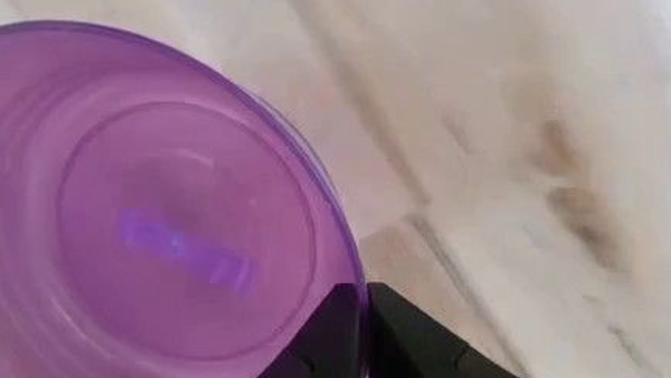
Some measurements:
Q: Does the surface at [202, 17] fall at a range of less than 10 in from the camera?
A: yes
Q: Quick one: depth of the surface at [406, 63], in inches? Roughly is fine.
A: 6
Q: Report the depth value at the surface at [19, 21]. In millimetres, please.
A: 181
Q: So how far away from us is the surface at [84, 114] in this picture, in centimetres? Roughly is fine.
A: 12
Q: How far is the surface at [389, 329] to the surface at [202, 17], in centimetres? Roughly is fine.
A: 13
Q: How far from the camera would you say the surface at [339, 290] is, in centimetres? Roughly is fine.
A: 10
